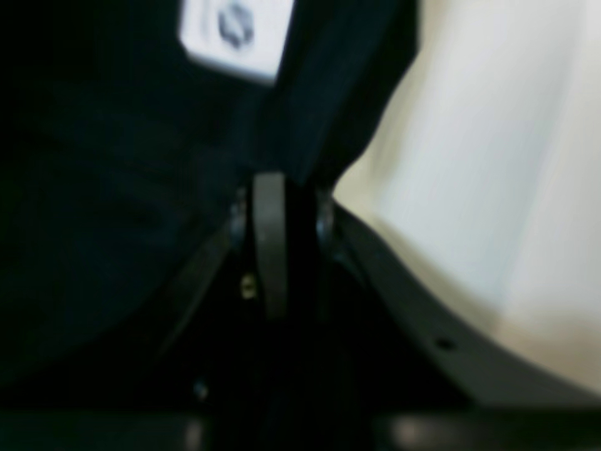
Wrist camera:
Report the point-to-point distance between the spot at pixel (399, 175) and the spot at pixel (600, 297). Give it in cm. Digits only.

13.3

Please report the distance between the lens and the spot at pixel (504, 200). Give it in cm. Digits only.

16.3

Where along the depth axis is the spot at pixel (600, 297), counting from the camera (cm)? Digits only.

18.1

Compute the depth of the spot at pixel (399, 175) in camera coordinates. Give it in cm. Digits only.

15.0

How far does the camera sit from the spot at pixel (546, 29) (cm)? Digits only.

16.1

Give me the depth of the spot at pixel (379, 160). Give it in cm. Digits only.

14.7

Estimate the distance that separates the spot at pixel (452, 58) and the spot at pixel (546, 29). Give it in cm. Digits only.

5.3

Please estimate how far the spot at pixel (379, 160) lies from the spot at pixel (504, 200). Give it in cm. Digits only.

6.7

